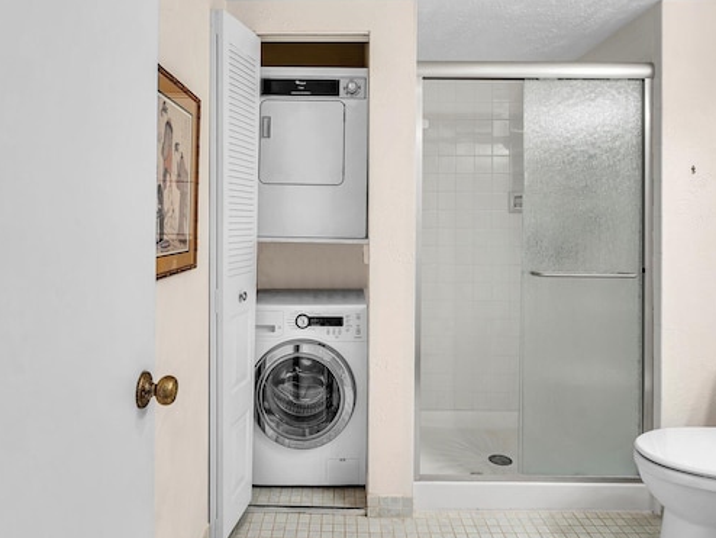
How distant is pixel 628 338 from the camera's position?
2.84 metres

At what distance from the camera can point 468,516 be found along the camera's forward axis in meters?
2.75

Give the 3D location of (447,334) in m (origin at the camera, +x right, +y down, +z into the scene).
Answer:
(0.58, 0.43, 3.91)

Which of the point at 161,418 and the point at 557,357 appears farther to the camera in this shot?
the point at 557,357

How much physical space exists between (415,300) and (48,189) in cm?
227

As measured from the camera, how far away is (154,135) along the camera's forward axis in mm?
931

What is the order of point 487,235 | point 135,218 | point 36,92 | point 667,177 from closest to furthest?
point 36,92 → point 135,218 → point 667,177 → point 487,235

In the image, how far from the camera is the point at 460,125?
11.5 feet

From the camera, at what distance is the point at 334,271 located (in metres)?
3.57

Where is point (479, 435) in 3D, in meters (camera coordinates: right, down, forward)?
(0.71, 0.98, 3.52)

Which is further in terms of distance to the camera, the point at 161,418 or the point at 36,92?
the point at 161,418

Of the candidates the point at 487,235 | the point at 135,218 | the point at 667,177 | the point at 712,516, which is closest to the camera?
the point at 135,218

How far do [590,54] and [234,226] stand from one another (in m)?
2.39

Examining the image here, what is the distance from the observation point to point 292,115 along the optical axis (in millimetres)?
2804

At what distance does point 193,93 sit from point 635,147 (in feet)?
6.62

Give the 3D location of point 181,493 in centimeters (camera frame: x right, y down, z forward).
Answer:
(-60, 76, 200)

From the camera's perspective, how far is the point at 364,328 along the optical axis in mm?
2871

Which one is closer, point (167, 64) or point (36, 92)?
point (36, 92)

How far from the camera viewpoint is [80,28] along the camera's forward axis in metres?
0.64

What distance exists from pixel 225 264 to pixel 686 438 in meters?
1.92

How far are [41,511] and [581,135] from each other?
8.94 feet

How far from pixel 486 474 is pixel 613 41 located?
2357mm

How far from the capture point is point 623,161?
9.14 ft
